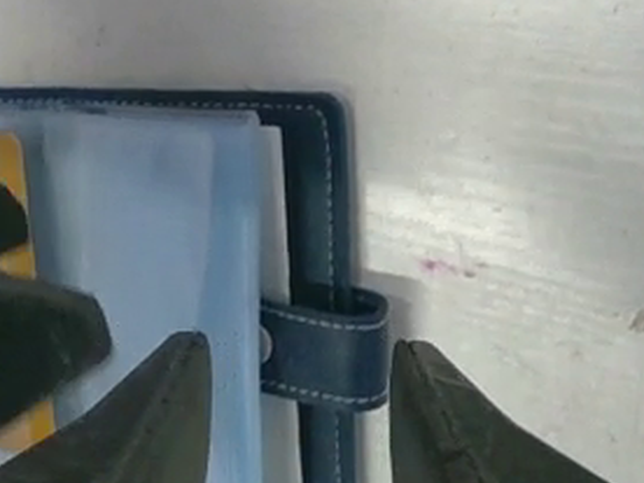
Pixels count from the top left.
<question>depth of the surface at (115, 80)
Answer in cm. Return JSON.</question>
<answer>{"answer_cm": 23.8}</answer>
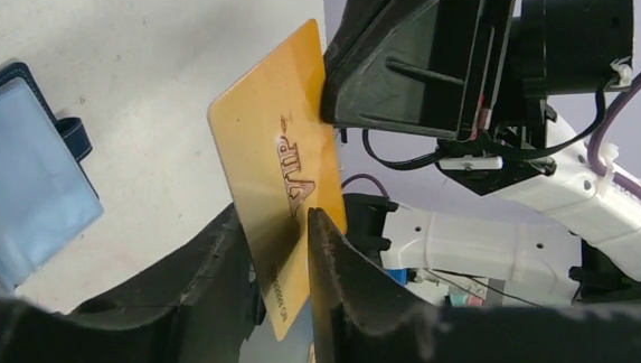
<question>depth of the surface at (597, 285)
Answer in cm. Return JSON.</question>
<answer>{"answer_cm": 46.1}</answer>
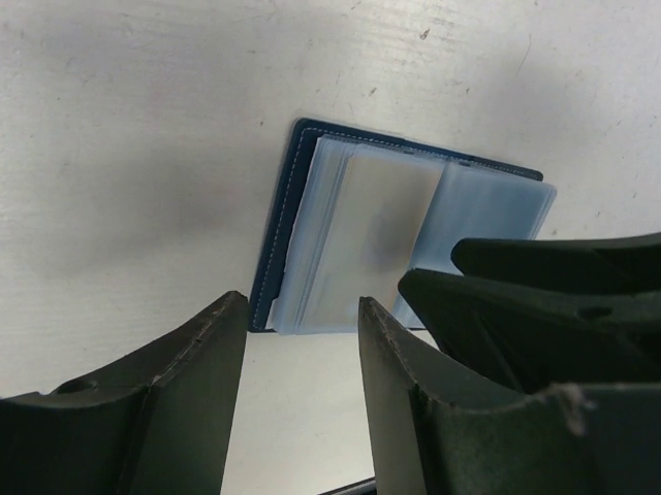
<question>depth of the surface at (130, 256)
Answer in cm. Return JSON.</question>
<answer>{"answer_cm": 17.6}</answer>
